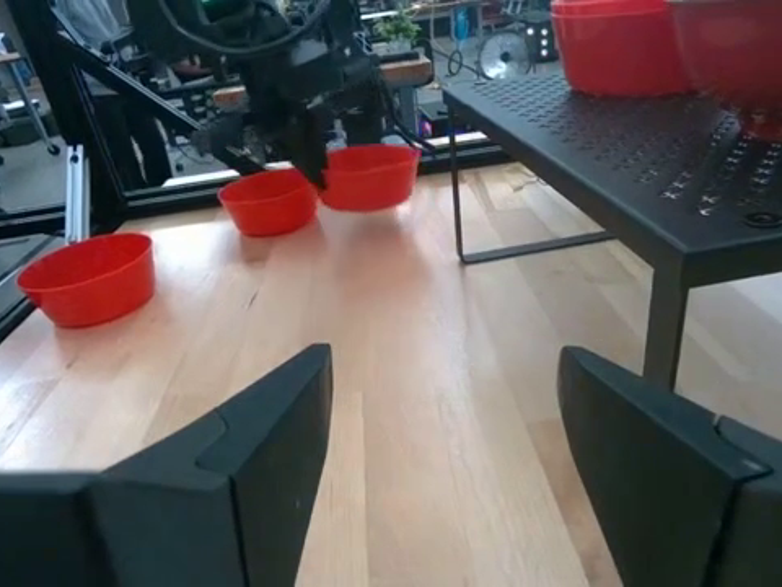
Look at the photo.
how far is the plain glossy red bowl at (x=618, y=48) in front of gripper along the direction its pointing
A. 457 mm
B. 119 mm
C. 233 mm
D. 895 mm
C. 233 mm
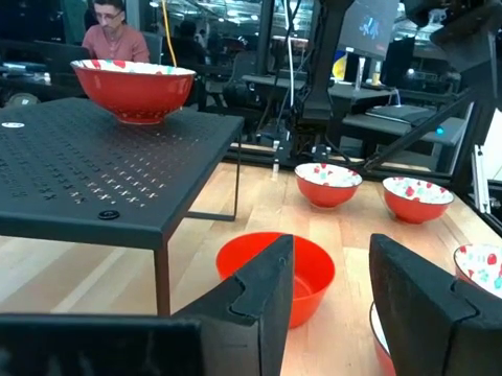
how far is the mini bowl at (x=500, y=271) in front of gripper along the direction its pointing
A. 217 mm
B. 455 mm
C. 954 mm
A. 217 mm
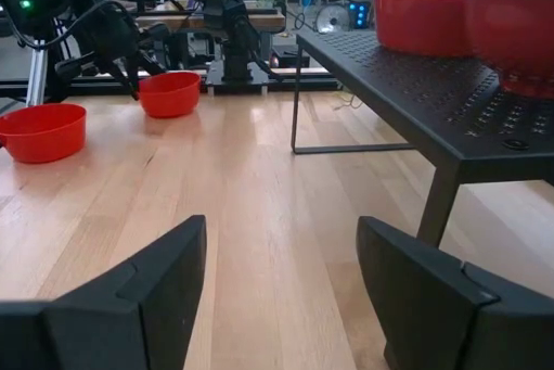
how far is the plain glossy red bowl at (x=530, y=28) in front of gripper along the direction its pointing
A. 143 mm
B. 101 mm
B. 101 mm
